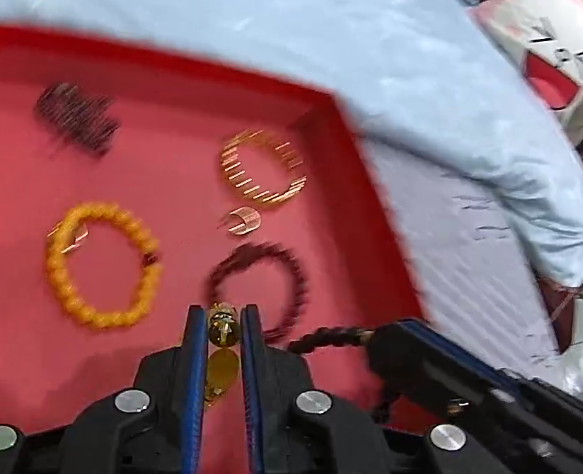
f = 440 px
Looking through the camera, point [71, 190] is about 211 mm away.
Of point [276, 373] and point [213, 32], the more remote from the camera is point [213, 32].
Point [540, 252] is farther from the camera than point [420, 179] by 168 mm.
The extra depth of point [23, 100] over point [368, 453] is 149 mm.
